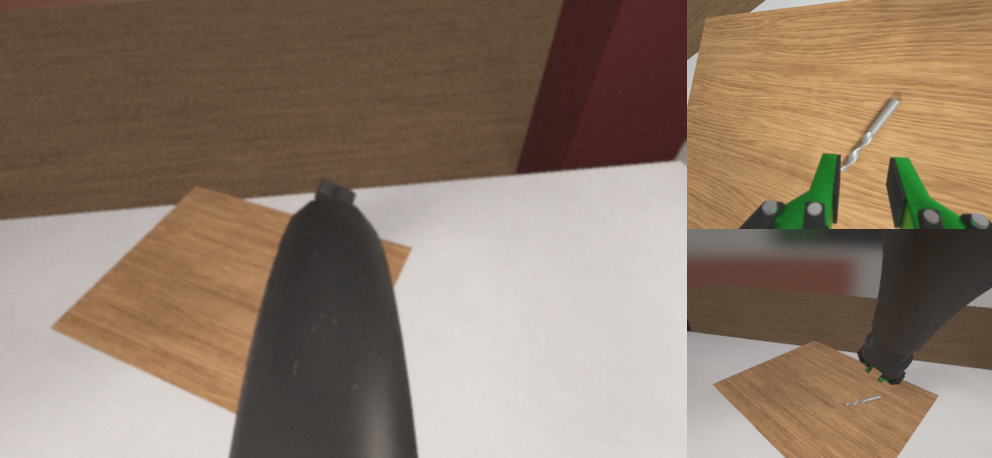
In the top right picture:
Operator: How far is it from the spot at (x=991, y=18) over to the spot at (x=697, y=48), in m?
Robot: Approximately 2.38m.
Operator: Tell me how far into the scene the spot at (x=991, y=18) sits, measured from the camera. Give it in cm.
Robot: About 17cm.
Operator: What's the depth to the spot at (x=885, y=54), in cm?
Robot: The spot at (x=885, y=54) sits about 21cm away.
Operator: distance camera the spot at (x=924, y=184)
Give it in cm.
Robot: I'd estimate 18cm.
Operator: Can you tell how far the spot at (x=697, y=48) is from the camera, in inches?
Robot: About 75in from the camera.
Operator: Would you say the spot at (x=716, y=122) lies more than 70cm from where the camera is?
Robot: No
